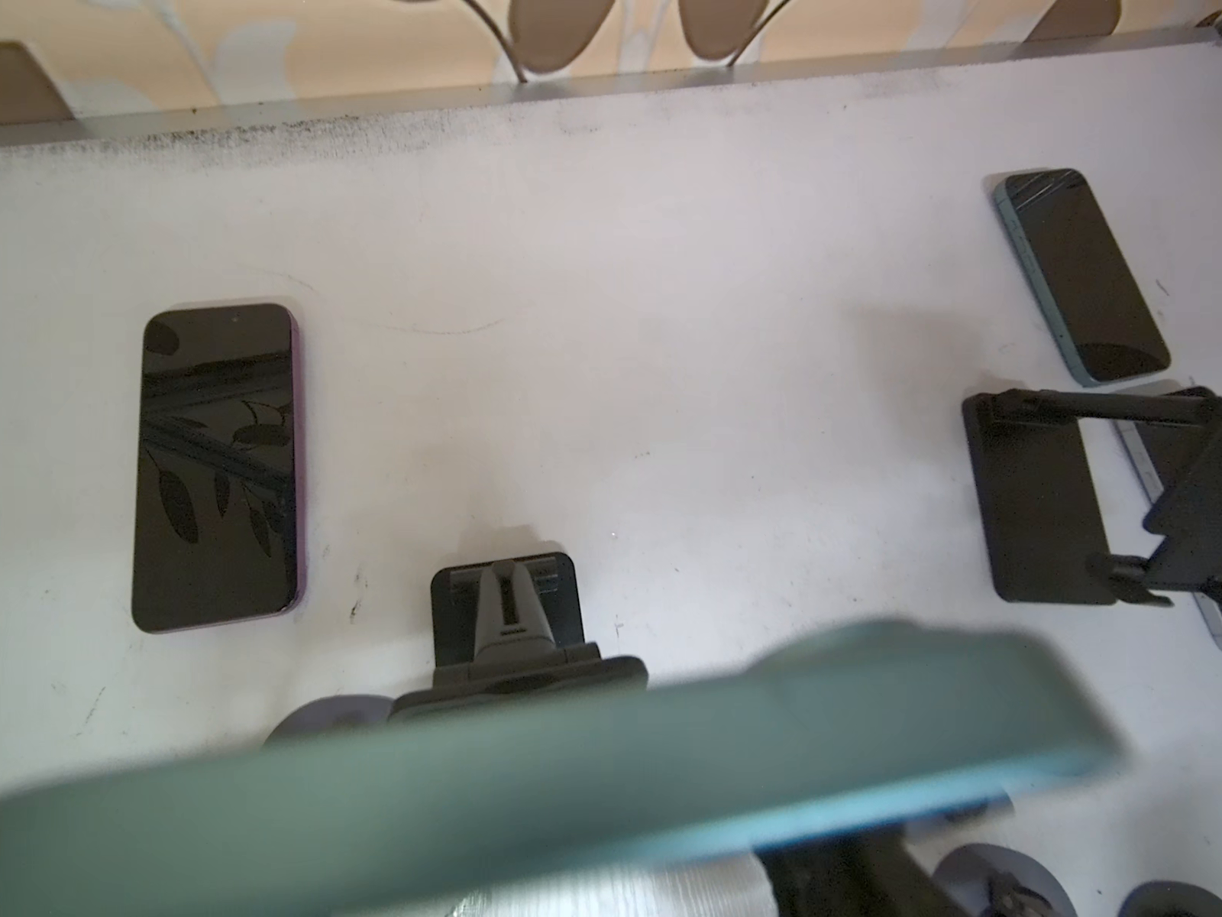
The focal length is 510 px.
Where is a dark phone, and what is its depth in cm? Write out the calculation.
Position in the image: (215, 558)
Endpoints: (215, 307), (215, 623)
Size in pixels = 623 - 307 = 316 px
Physical size ≈ 14.6 cm
Distance = focal length · physical size / size in pixels = 510 · 14.6 / 316 = 23.6 cm
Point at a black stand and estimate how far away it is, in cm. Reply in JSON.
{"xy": [1030, 529], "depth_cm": 28.8}
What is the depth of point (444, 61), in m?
0.331
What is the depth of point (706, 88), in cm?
35.5
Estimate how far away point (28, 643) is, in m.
0.222
